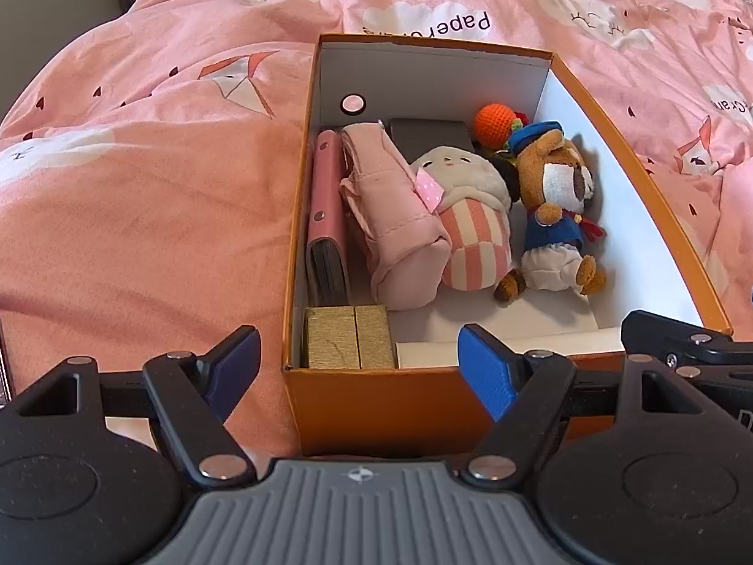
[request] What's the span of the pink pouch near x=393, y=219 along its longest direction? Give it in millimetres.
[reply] 122
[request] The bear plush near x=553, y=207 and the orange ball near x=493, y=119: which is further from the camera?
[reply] orange ball
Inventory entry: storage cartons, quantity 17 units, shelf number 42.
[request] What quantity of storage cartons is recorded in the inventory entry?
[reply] 17 units
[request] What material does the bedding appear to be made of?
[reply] The bedding appears to be made of soft woven fabric.
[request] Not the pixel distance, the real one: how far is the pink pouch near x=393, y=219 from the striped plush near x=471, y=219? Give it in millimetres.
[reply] 66
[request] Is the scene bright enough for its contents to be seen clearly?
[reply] Yes, the scene is well lit and its contents are clearly visible.
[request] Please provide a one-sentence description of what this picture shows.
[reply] A black gripper is positioned in front of an open orange-edged box holding plush toys, a pink pouch and other small items on a pink patterned bed cover.
